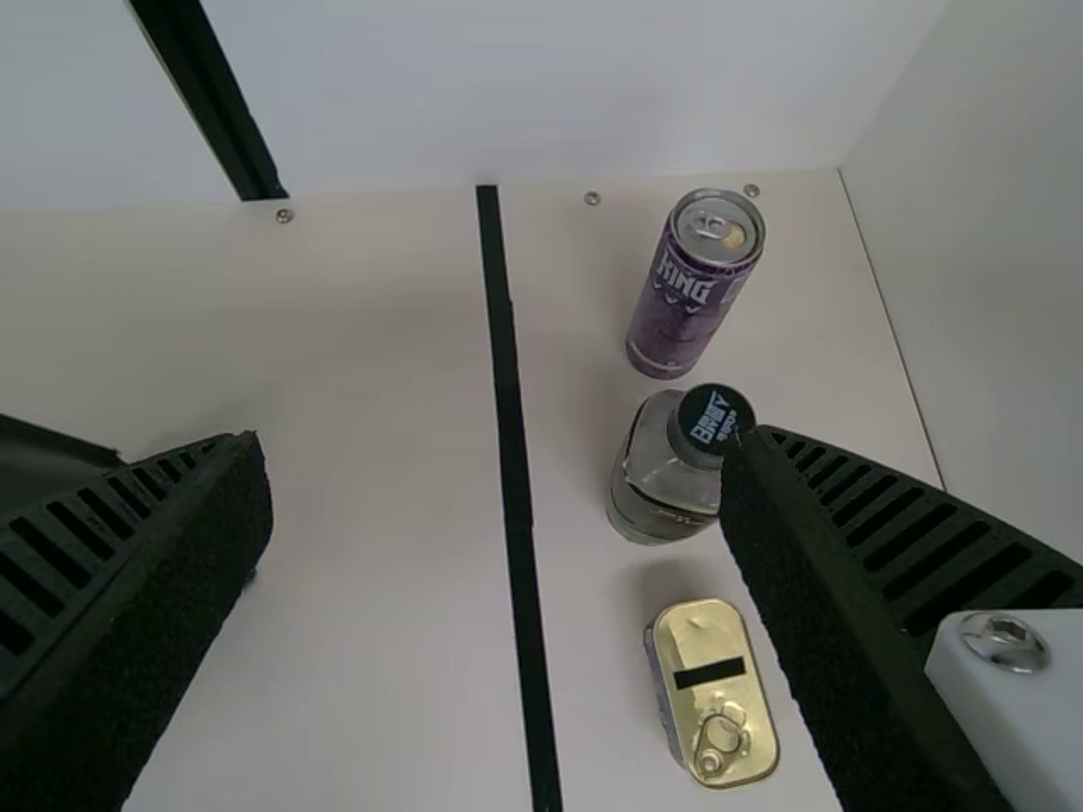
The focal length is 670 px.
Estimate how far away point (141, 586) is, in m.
0.074
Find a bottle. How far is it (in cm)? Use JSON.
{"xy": [667, 472], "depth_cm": 33.9}
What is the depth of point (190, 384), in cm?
48.4
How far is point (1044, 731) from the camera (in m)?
0.052
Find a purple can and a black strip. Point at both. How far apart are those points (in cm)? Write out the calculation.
Purple can: pixel (708, 252), depth ≈ 36.8 cm
Black strip: pixel (178, 29), depth ≈ 40.4 cm
Gap across the image ≈ 34.8 cm
Depth gap = 40.4 - 36.8 = 3.6 cm
Distance = sqrt(gap across the image^2 + depth gap^2) = sqrt(34.8^2 + 3.6^2) = 35.0 cm
